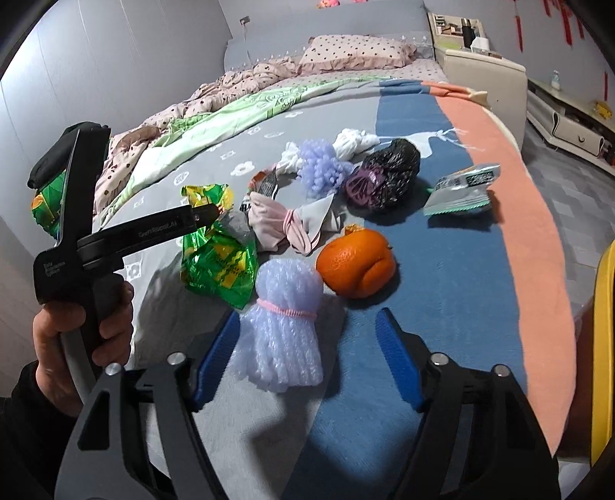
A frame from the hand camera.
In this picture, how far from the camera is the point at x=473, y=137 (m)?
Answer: 0.262 m
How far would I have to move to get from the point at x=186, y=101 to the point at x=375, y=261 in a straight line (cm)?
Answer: 205.3 cm
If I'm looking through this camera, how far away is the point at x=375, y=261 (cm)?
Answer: 14.6 cm
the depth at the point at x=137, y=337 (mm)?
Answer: 190 mm
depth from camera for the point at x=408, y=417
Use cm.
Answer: 9.8 cm
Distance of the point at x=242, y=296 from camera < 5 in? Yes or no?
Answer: no
